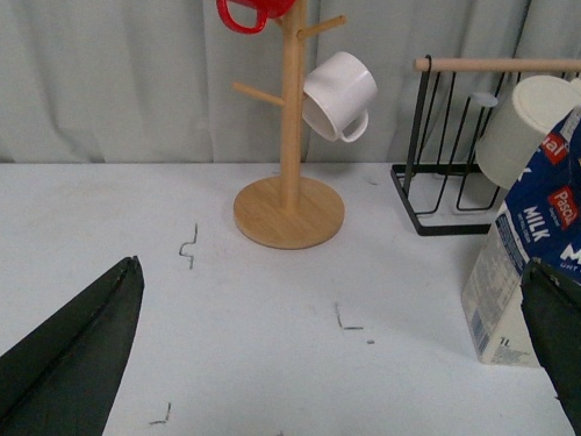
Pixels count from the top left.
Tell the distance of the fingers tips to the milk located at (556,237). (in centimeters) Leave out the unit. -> 27.3
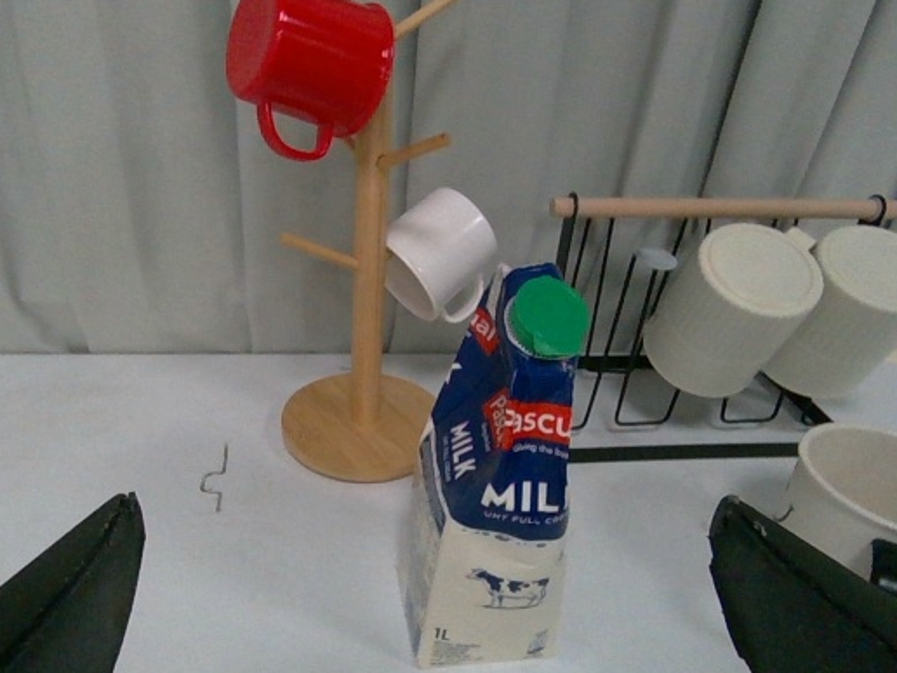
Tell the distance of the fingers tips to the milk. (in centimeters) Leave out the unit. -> 19.4
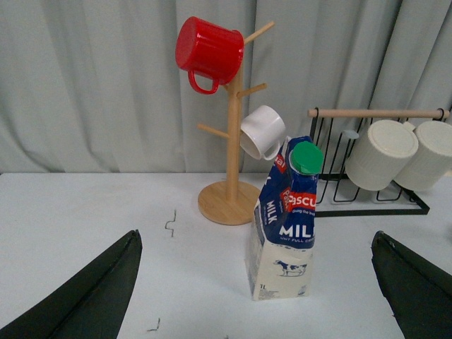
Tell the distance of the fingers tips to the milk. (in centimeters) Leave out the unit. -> 19.5
